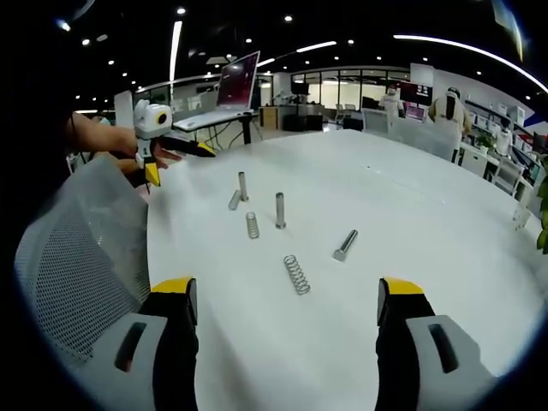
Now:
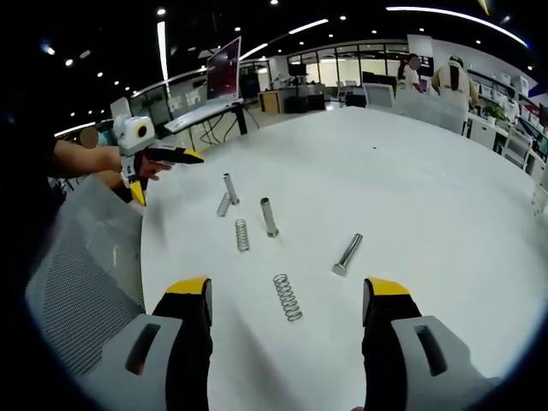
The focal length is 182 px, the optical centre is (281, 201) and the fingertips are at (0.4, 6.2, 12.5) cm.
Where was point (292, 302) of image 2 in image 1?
[301, 278]
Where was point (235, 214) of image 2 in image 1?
[245, 208]
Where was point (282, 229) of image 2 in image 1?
[288, 223]
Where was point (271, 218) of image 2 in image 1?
[282, 212]
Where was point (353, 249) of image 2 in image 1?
[349, 241]
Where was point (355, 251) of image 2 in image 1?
[352, 243]
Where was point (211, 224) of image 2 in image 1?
[221, 216]
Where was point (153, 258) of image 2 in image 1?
[159, 243]
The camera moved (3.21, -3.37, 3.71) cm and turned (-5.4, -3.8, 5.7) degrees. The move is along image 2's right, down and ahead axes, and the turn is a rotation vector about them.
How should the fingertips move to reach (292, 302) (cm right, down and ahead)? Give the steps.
Same point in image 1: (301, 278)
Lens distortion: too large to triangulate
Depth: about 16.7 cm
Right of the camera: about 1.2 cm
Down from the camera: about 10.4 cm
Offset = (right, down, depth) - fingertips = (1.2, 10.4, 16.7) - (0.4, 6.2, 12.5) = (0.8, 4.2, 4.2) cm
Is that point where the fingertips would close? no
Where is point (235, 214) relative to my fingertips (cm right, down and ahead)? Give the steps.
Same point in image 1: (245, 208)
Lens distortion: small
Without the rotation = (245, 208) rotated by (5.4, 3.8, -5.7) degrees = (257, 194)
Disparity in x = 257 - 235 = 22 px
Pixels from centre = 257 - 281 = -24 px
Depth = (focal length * move right - pixels from centre * move ahead) / disparity = (182 * 3.21 - (-24) * 3.71) / 22 = (584.22 - (-89.04)) / 22 = 673.26 / 22 = 30.6 cm
Right of the camera: about -8.0 cm
Down from the camera: about 2.2 cm
Offset = (right, down, depth) - fingertips = (-8.0, 2.2, 30.6) - (0.4, 6.2, 12.5) = (-8.4, -4.0, 18.1) cm
Is that point where the fingertips would close? no
